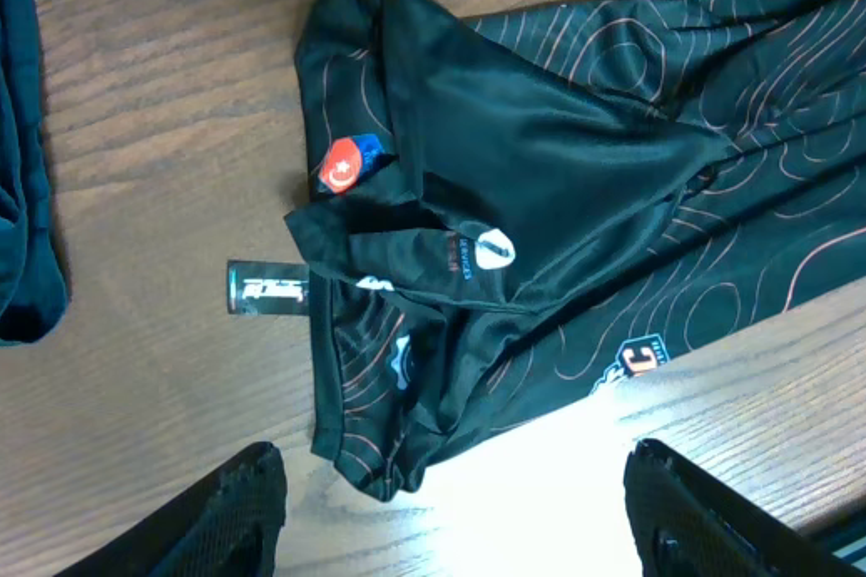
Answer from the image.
Operator: Jaw opening for the small dark tag at (264, 285)?
Robot: Probably around 2.9 cm.
Operator: Compute the depth of the small dark tag at (264, 285) in camera coordinates.
Robot: Estimated at 31.3 cm.
Operator: How much length does the small dark tag at (264, 285) have?
Robot: Around 4.5 cm long.
